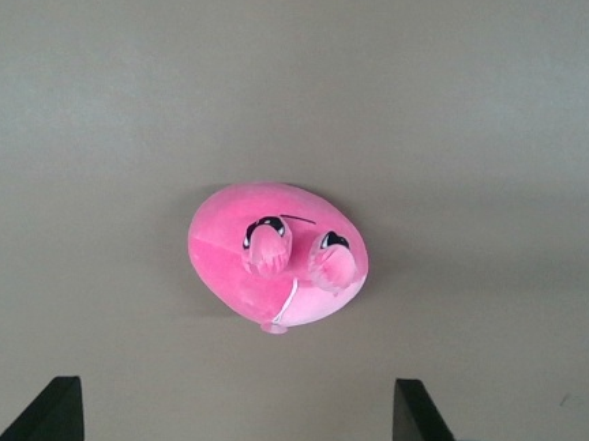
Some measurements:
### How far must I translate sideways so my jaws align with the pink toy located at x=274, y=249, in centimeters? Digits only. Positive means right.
1.3

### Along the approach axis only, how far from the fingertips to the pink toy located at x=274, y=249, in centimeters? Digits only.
30.0

